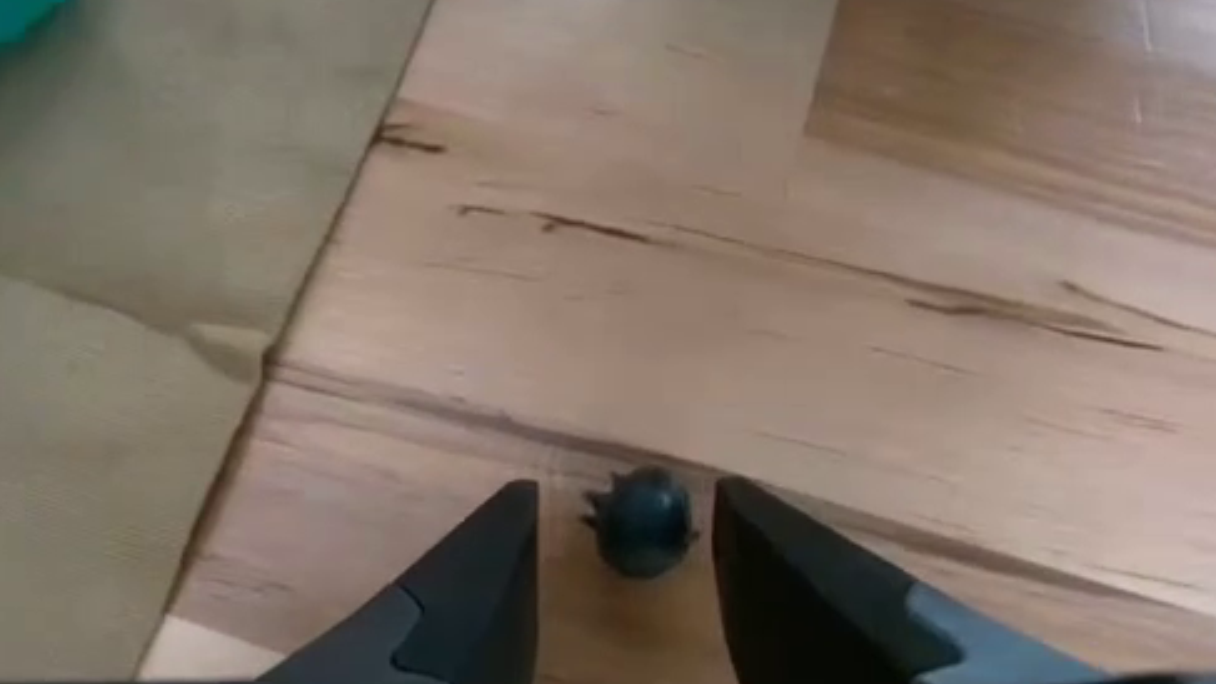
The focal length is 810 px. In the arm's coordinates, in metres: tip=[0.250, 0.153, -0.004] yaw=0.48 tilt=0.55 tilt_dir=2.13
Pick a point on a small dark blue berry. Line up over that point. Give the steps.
Small dark blue berry: at (640, 520)
Going straight down, the gripper lands at: (637, 511)
Error right in the image ≈ 0.001 m
Error up in the image ≈ 0.000 m
Image right, in the arm's axes = (cos(yaw), sin(yaw)) = (cos(0.48), sin(0.48)) = (0.887, 0.462)
Image up, in the arm's axes = (-sin(yaw), cos(yaw)) = (-0.462, 0.887)
Move = error right * image right + error up * image up = 0.001 * (0.887, 0.462) + 0.000 * (-0.462, 0.887) = (0.001, 0.000) m
Goal = tip + move = (0.250, 0.153) + (0.001, 0.000) = (0.251, 0.153) m
Length of the move = sqrt(0.001^2 + 0.000^2) = 0.001 m
Lined up to begin with (within 0.02 m)? 0.001 < 0.02, so yes
